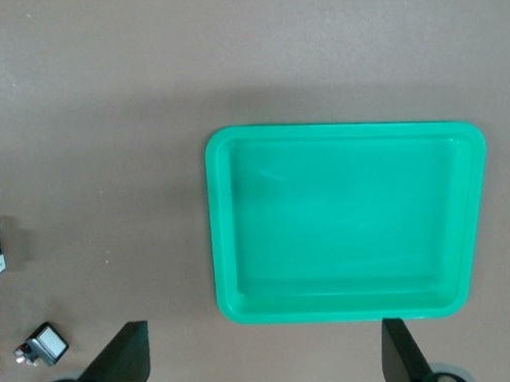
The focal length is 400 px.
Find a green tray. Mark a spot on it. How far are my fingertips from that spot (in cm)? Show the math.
Where the fingertips would meet: pixel (265, 326), depth ≈ 16.4 cm
Green tray: pixel (342, 222), depth ≈ 51.6 cm
Forward = object depth − fingertip depth = 51.6 − 16.4 = 35.2 cm
Right of the fingertips ≈ 7.7 cm
Down from the fingertips ≈ -0.8 cm
Distance = √(forward² + right² + down²) = √(35.2² + 7.7² + (-0.8)²) = 36.0 cm
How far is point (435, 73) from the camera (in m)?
0.465
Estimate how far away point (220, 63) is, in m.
0.457
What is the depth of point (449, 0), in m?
0.443
